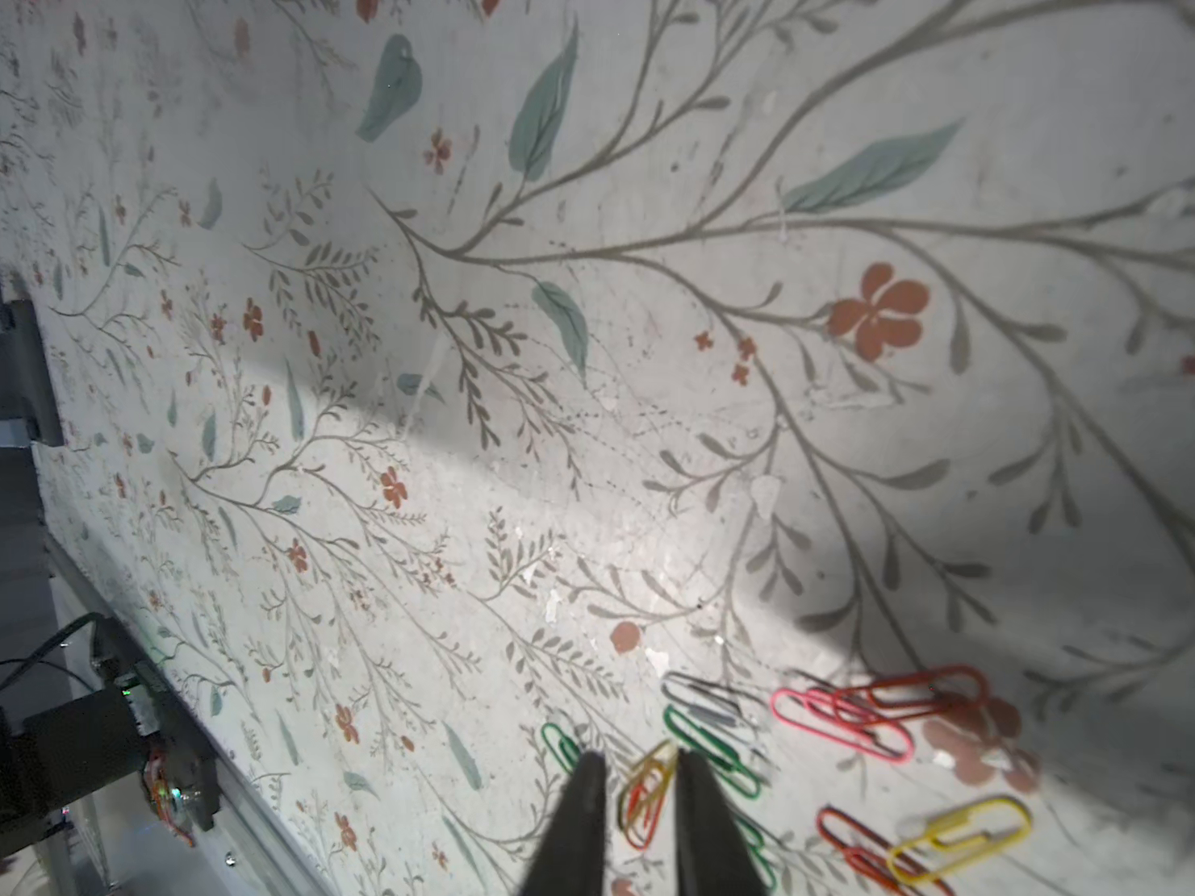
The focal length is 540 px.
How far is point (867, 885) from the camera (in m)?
0.117
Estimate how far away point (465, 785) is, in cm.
19.8
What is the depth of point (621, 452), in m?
0.133
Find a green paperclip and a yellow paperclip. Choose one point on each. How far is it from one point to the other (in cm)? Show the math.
Green paperclip: pixel (747, 784), depth ≈ 13.0 cm
Yellow paperclip: pixel (979, 844), depth ≈ 10.3 cm
Difference across the image ≈ 3.9 cm
Depth difference = 13.0 − 10.3 = 2.7 cm
Total distance = √(difference across the image² + depth difference²) = √(3.9² + 2.7²) = 4.7 cm
